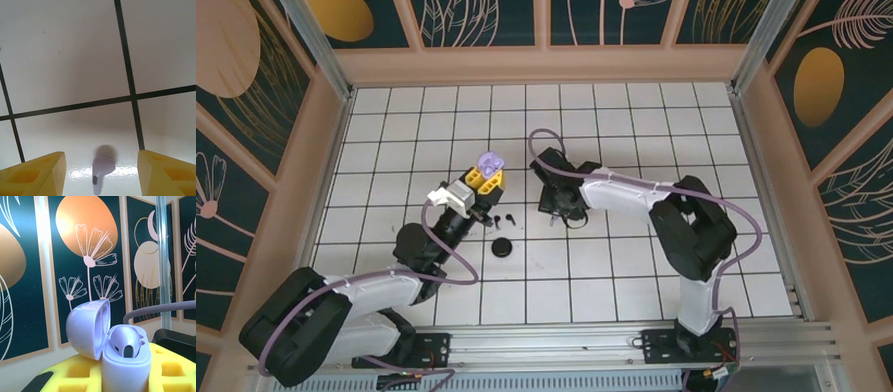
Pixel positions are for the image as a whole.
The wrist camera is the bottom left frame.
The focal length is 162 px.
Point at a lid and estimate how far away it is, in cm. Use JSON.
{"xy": [85, 328], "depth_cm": 6.4}
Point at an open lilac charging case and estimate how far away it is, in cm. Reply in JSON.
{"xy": [125, 365], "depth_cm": 5.8}
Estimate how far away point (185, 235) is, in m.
0.797
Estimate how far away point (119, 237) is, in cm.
72.9
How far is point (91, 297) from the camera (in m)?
0.650
